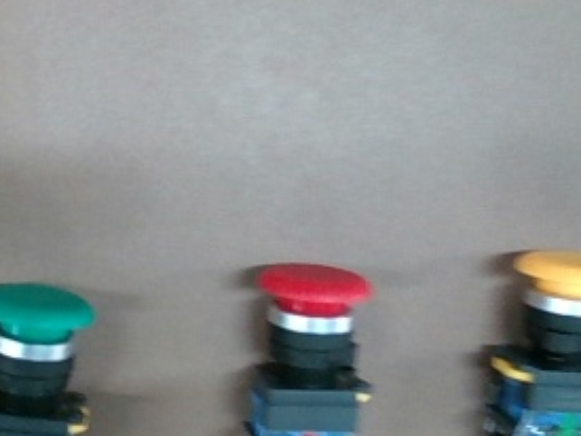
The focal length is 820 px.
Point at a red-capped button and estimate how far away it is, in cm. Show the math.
Location: (313, 291)
Opposite edges: (260, 286), (369, 295)
Span in the image = √((369 - 260)² + (295 - 286)²) = 109 px
Physical span ≈ 3.6 cm
Distance = focal length · physical span / span in the image = 820 · 3.6 / 109 = 27.1 cm
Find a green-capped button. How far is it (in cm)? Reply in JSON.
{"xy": [36, 314], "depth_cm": 26.0}
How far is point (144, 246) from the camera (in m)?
0.29
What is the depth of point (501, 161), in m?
0.30
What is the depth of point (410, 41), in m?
0.29
